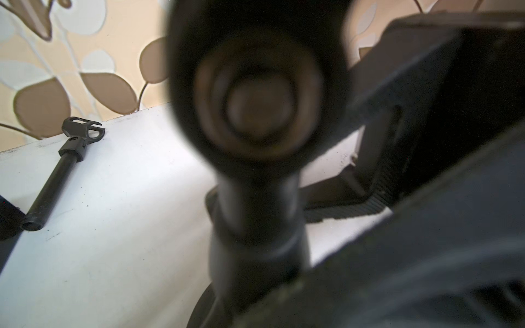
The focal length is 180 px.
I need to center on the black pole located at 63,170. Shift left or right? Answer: I'm going with left.
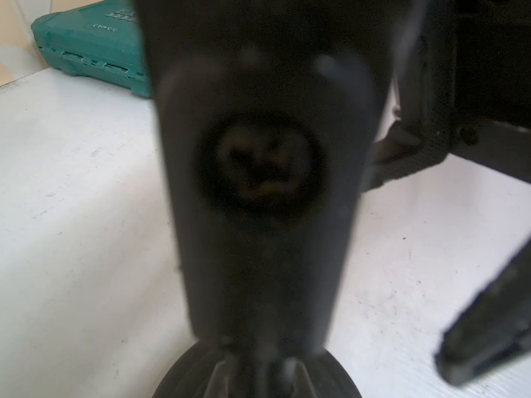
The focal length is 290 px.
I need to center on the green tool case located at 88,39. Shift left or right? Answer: I'm going with left.
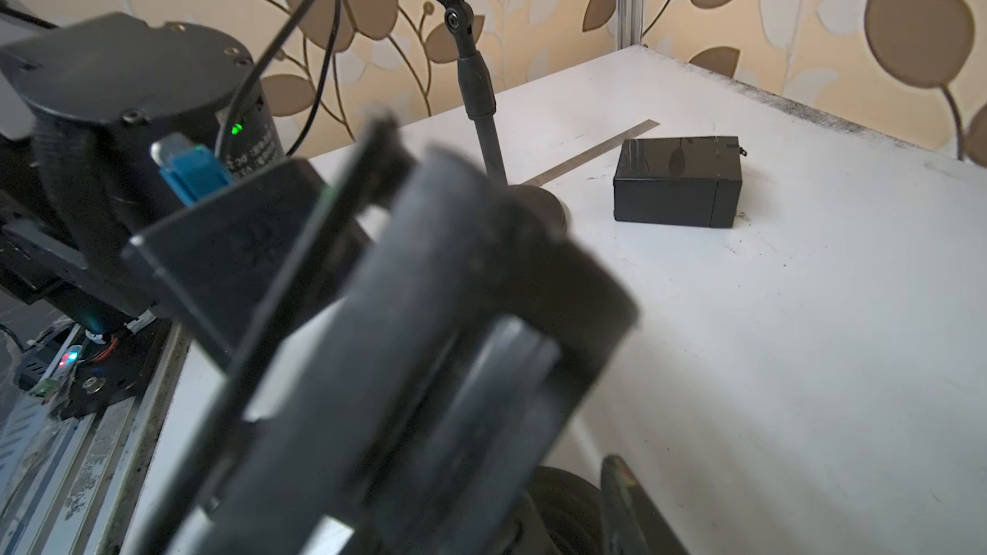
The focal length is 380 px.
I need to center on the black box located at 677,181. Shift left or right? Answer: I'm going with right.
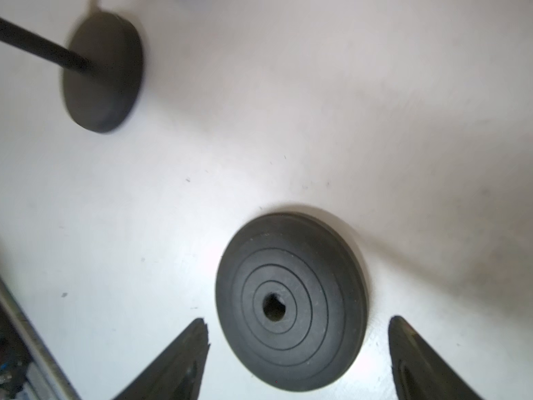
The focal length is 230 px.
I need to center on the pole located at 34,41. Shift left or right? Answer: I'm going with left.
